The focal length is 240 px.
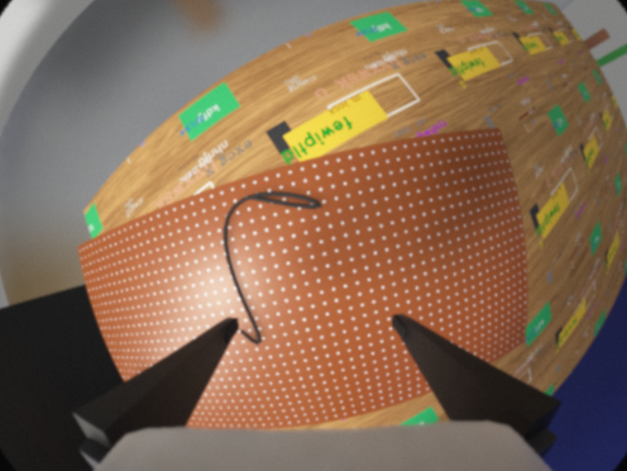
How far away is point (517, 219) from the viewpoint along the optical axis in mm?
200

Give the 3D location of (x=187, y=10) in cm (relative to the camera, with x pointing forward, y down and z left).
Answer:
(106.0, -174.0, 98.4)

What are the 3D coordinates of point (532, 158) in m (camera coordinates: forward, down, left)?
(0.196, -0.095, -0.275)

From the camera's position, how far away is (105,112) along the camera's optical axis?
1.108 metres

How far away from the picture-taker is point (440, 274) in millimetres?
204

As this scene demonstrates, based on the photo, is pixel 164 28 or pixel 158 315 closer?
pixel 158 315

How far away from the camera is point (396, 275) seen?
20.5cm

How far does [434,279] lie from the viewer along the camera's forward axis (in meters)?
0.204

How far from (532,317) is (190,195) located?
0.434 meters

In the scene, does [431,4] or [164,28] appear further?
[164,28]

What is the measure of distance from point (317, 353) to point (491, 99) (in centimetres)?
34.5

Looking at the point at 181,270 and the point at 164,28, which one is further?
the point at 164,28

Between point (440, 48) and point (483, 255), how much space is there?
244 millimetres

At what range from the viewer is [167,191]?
8.04 inches

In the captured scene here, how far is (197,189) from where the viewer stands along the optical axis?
0.669ft

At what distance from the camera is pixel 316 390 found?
0.212m

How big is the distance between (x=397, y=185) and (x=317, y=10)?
166.1 cm

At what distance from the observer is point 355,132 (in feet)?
0.654

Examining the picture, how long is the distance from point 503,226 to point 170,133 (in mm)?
371

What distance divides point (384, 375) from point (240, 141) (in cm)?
27.2

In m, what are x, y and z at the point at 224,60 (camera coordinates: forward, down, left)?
(1.087, -1.052, 0.539)
